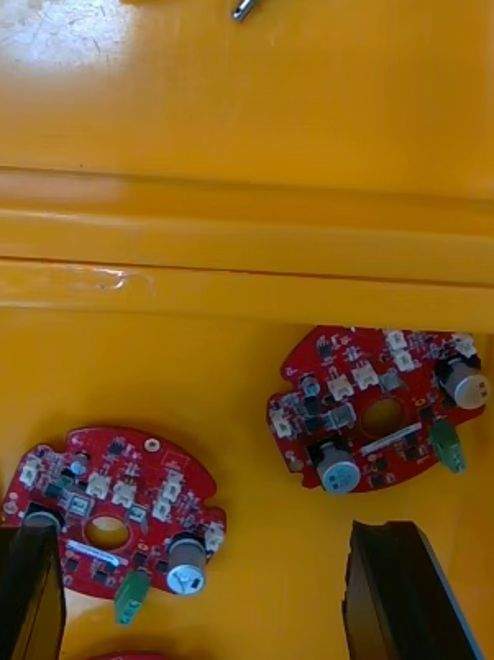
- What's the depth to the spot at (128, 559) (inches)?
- around 11.5 inches
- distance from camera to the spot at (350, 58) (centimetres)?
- around 24.0 centimetres
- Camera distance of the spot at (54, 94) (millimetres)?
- around 231 millimetres
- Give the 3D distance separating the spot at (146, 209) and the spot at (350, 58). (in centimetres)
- around 10.7 centimetres
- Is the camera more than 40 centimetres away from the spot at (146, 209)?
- no
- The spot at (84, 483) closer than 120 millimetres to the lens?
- no
